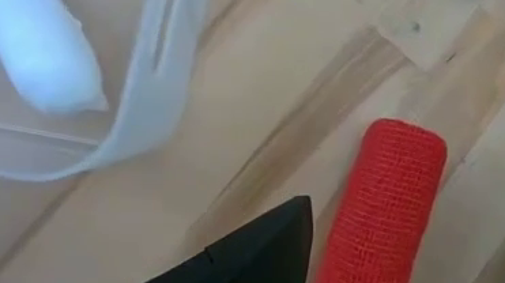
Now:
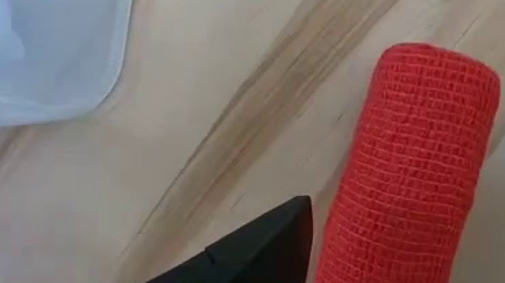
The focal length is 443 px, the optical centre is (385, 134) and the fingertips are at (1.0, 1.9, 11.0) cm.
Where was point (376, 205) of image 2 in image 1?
[366, 224]
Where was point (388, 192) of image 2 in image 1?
[374, 216]
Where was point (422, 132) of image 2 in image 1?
[398, 178]
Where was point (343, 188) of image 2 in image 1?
[343, 213]
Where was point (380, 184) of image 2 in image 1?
[369, 210]
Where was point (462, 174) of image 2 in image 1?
[421, 205]
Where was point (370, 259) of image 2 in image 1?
[360, 258]
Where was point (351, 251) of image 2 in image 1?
[347, 253]
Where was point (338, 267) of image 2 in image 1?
[337, 263]
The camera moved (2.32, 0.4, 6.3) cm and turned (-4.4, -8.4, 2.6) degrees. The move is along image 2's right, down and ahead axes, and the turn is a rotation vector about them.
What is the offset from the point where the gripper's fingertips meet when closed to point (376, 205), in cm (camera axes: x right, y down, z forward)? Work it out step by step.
Match in image 1: (366, 224)
Lens distortion: small
With the camera's turn undone = (366, 224) rotated by (4.4, 8.4, -2.6) degrees = (434, 189)
Shift in x = 434 - 376 = 58 px
Pixels from centre = 434 - 385 = 49 px
Depth = (focal length · move right - pixels from centre · move ahead) / shift = (443 · 2.32 - 49 · 6.3) / 58 = (1027.76 - 308.7) / 58 = 719.06 / 58 = 12.4 cm
Right of the camera = (x - centre x) · depth / focal length = (376 - 385) · 12.4 / 443 = -0.3 cm
Down from the camera = (y - centre y) · depth / focal length = (205 - 134) · 12.4 / 443 = 2.0 cm
From the fingertips = (right, down, depth) - fingertips = (-0.3, 2.0, 12.4) - (1.0, 1.9, 11.0) = (-1.3, 0.1, 1.4) cm
Between the fingers? maybe
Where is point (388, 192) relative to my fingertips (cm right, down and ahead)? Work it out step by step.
Match in image 1: (374, 216)
Lens distortion: small
With the camera's turn undone = (374, 216) rotated by (4.4, 8.4, -2.6) degrees = (442, 181)
Shift in x = 442 - 388 = 54 px
Pixels from centre = 442 - 385 = 57 px
Depth = (focal length · move right - pixels from centre · move ahead) / shift = (443 · 2.32 - 57 · 6.3) / 54 = (1027.76 - 359.1) / 54 = 668.66 / 54 = 12.4 cm
Right of the camera = (x - centre x) · depth / focal length = (388 - 385) · 12.4 / 443 = 0.1 cm
Down from the camera = (y - centre y) · depth / focal length = (192 - 134) · 12.4 / 443 = 1.6 cm
From the fingertips = (right, down, depth) - fingertips = (0.1, 1.6, 12.4) - (1.0, 1.9, 11.0) = (-0.9, -0.3, 1.4) cm
Between the fingers? maybe
